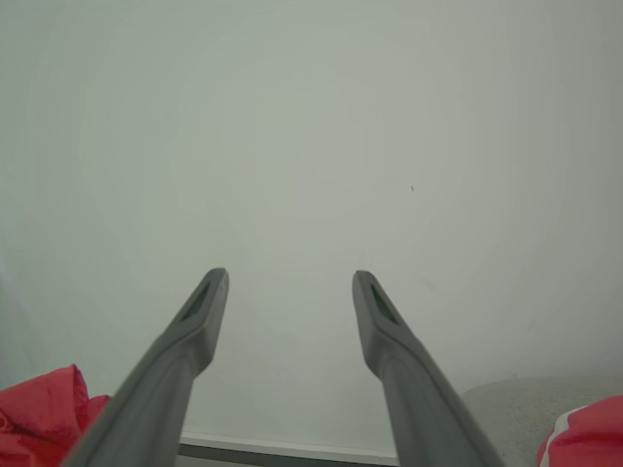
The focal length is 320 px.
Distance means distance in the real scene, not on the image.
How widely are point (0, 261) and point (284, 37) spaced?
0.856 meters

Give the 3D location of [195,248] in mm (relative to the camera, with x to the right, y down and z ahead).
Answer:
(-234, 31, 633)

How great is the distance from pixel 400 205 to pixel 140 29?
544 millimetres

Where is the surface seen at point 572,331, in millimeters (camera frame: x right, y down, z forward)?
(434, 163, 531)

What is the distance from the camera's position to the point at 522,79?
47.6 centimetres

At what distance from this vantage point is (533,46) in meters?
0.464

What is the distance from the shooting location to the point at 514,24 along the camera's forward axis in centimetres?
46.4

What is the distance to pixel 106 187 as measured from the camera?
64.4 cm

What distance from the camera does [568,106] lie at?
469mm

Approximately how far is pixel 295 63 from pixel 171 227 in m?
0.381

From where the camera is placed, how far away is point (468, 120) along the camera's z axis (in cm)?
50.1

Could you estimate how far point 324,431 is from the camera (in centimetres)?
66.5

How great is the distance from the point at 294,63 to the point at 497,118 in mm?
319

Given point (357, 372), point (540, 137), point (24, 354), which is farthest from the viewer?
point (24, 354)

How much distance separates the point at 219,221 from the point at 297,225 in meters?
0.154

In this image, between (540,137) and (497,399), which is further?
(540,137)

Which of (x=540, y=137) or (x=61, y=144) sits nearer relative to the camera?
(x=540, y=137)

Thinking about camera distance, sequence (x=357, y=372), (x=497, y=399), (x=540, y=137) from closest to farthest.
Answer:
(x=497, y=399), (x=540, y=137), (x=357, y=372)

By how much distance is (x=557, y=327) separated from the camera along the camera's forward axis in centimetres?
53.5

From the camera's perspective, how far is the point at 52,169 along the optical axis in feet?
2.155

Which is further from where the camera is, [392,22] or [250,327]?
[250,327]

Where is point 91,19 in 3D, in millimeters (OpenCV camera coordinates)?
(-399, -389, 575)

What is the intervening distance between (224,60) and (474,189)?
45.7 cm
